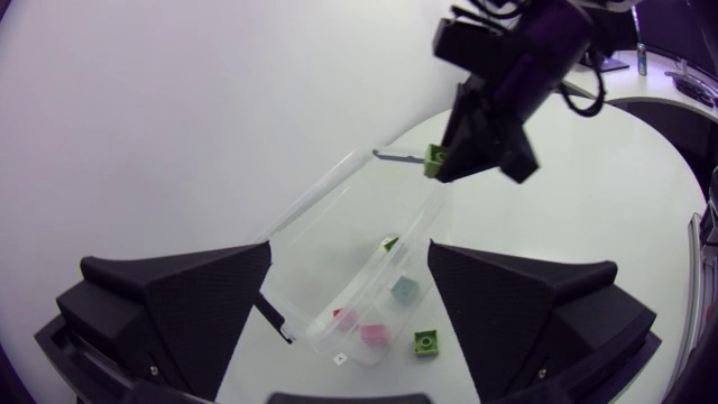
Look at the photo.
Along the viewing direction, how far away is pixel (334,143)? 679 mm
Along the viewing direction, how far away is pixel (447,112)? 826 mm
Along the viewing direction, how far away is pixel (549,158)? 452 mm
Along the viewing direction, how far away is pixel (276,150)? 583 mm
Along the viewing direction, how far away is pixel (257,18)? 455 mm
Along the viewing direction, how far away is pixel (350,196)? 396 mm
